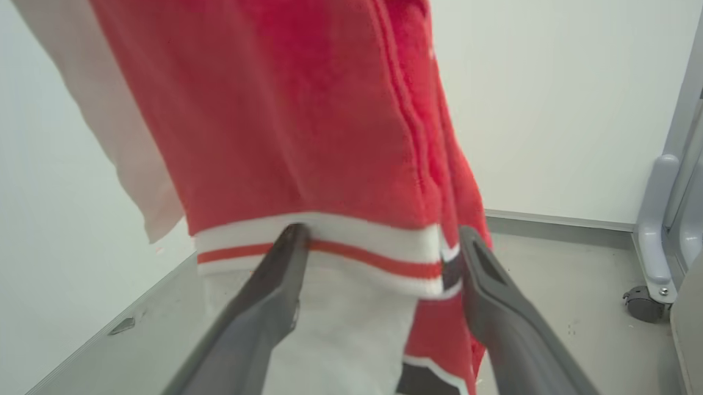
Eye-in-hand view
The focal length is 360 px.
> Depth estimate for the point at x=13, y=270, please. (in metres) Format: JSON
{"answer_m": 0.560}
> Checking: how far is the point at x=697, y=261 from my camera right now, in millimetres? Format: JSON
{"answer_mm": 432}
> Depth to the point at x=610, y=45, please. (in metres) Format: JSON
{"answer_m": 0.580}
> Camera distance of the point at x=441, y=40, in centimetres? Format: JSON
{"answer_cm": 68.6}
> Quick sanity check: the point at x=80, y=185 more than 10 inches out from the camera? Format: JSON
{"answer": true}
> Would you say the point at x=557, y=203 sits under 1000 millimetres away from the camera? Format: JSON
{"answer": true}
